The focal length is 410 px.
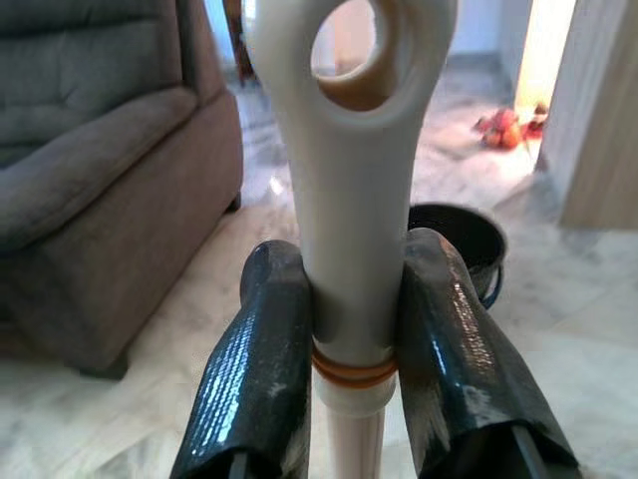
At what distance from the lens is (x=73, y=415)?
0.974m

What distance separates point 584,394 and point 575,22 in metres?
1.135

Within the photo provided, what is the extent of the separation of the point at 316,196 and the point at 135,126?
1025 millimetres

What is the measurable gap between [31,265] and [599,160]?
4.719ft

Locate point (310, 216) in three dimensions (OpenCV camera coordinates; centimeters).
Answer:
(-0.2, -0.4, 7.4)

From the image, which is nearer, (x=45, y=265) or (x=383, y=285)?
(x=383, y=285)

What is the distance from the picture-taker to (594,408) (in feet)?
2.742

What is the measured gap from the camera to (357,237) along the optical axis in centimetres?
7.3

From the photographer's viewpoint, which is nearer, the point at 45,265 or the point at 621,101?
the point at 45,265

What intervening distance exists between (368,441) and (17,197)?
3.021 ft

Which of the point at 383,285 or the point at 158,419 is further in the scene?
the point at 158,419

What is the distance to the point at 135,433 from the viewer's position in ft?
3.013

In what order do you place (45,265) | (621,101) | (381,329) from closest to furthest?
(381,329)
(45,265)
(621,101)

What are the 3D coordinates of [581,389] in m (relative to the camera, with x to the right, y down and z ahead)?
(0.548, 0.325, 0.865)

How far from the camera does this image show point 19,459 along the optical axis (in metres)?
0.907

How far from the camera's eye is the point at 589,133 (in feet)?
3.665

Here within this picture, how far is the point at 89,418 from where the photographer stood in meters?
0.963

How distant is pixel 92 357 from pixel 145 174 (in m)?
0.446

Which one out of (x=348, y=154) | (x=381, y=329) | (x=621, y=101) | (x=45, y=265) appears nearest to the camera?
(x=348, y=154)

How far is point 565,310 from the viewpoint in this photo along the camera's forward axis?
3.390ft

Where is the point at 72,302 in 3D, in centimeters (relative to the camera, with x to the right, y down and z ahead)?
(-53.1, 13.9, 85.2)

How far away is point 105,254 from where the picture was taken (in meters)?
0.882

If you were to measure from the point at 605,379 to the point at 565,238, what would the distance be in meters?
0.519
